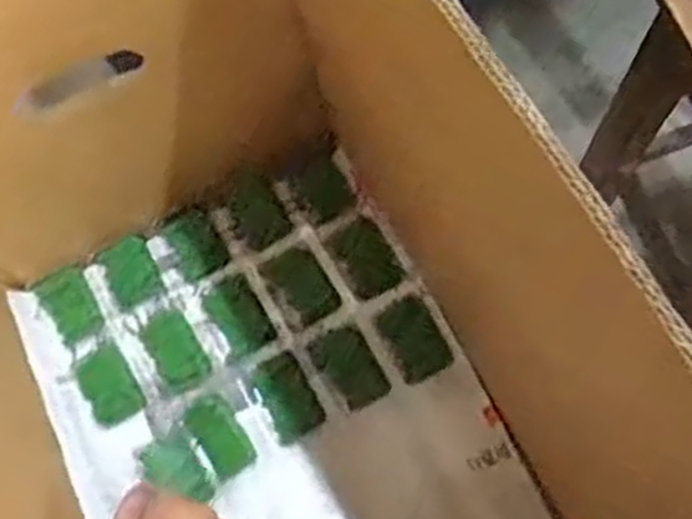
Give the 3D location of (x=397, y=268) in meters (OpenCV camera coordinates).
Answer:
(0.042, 0.007, 0.726)

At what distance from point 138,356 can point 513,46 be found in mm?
621

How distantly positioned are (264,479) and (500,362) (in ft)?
0.675

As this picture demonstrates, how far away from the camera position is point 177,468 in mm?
699

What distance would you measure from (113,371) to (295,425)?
6.13 inches

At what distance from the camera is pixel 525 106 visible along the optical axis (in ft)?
1.032

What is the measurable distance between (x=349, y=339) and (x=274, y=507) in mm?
141

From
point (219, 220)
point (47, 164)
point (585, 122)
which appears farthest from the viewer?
point (585, 122)

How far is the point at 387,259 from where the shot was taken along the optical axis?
72.9 centimetres

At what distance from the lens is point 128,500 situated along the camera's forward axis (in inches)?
25.74

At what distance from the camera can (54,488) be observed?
65.0 centimetres

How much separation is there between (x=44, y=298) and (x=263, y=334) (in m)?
0.189

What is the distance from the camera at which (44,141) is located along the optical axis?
25.76 inches

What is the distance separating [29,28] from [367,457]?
1.283ft

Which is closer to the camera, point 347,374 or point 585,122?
point 347,374

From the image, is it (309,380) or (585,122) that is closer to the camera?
(309,380)

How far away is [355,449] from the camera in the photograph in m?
0.704

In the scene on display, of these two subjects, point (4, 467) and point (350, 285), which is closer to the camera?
point (4, 467)

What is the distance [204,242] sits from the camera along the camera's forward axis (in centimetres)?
75.7

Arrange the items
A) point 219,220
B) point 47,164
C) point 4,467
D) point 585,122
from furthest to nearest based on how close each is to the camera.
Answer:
point 585,122, point 219,220, point 47,164, point 4,467

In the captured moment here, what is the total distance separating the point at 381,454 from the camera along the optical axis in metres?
0.701

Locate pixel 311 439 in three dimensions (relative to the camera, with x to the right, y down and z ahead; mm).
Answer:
(-26, 141, 708)

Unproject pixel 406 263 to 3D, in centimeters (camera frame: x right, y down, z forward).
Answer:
(4.9, 0.3, 72.5)
